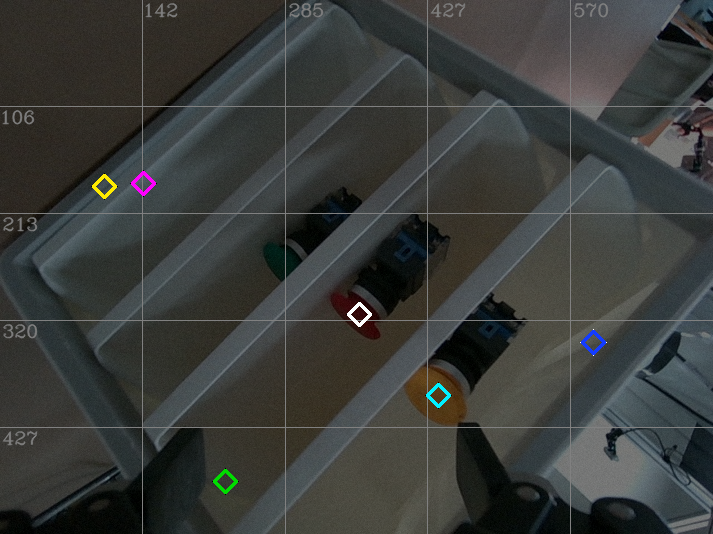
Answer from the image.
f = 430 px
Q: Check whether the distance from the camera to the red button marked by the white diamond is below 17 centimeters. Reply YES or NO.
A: NO
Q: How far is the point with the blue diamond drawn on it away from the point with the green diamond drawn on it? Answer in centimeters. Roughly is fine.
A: 21
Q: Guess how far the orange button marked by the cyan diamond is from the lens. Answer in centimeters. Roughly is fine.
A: 24
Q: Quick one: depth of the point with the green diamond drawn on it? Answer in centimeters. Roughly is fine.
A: 24
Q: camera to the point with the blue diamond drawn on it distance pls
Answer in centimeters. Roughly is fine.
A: 22
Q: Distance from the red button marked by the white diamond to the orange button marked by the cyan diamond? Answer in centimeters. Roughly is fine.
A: 7
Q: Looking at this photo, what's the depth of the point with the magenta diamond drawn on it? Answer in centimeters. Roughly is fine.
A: 28
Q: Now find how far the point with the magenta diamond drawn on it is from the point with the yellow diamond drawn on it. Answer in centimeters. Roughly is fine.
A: 2
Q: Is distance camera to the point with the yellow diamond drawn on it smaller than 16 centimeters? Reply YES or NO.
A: NO
